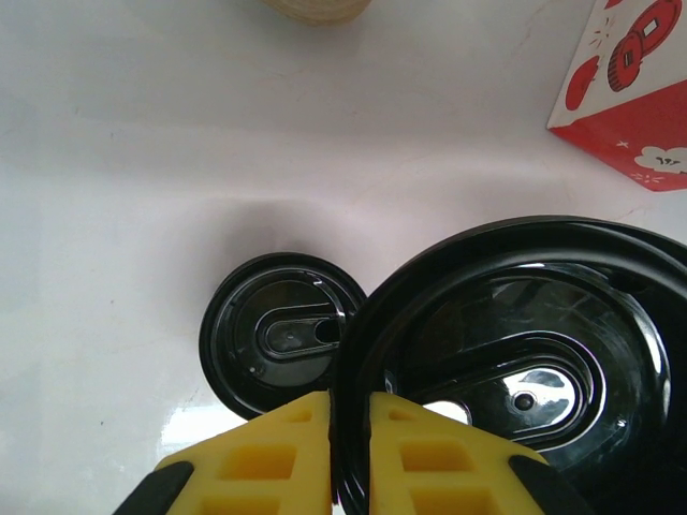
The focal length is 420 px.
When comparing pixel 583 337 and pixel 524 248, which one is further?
pixel 583 337

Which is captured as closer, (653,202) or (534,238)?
(534,238)

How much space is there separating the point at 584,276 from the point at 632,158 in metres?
0.24

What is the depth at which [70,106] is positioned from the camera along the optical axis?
240 millimetres

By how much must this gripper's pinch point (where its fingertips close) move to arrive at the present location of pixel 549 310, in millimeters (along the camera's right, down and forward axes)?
(47, -22, 6)

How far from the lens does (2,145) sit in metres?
0.23

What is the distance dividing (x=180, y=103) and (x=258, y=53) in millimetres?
57

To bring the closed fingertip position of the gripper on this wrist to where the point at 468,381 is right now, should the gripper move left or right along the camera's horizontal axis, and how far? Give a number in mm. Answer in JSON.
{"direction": "right", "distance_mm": 29}

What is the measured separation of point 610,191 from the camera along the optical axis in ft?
1.05

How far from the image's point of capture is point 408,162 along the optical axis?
11.18 inches

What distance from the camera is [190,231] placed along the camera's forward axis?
25.6 centimetres

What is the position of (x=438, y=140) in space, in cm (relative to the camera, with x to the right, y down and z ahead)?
(6.5, -8.0, 28.8)

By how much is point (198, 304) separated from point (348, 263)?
0.10 metres

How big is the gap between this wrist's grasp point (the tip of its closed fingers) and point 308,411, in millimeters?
16

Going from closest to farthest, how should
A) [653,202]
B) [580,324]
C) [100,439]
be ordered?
[580,324]
[100,439]
[653,202]

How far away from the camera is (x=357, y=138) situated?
27.6 centimetres

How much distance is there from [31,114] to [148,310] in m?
0.13

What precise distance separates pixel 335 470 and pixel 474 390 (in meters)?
0.04

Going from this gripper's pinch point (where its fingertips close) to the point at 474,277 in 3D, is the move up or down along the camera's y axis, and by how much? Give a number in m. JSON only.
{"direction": "up", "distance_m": 0.031}

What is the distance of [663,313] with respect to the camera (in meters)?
0.09

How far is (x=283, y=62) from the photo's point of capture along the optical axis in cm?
26.5

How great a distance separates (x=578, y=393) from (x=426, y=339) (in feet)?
0.13

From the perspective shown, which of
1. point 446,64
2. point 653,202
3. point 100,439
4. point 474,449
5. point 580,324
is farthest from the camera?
point 653,202

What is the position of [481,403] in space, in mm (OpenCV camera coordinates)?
(35, 37, 107)

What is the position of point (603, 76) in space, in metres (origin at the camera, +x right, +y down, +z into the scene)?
(0.164, -0.114, 0.264)

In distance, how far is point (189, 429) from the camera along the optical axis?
0.847 feet
